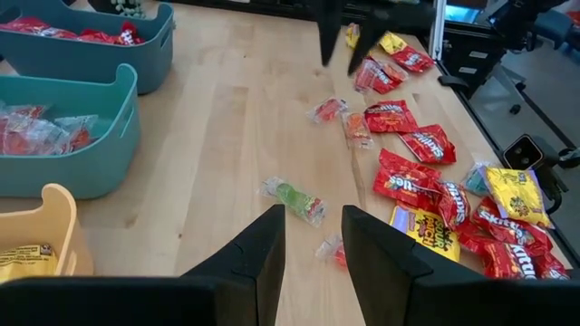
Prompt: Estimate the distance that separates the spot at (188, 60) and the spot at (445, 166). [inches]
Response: ~16.8 inches

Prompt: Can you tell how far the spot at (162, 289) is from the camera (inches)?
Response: ~1.4 inches

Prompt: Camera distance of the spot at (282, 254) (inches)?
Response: ~3.6 inches

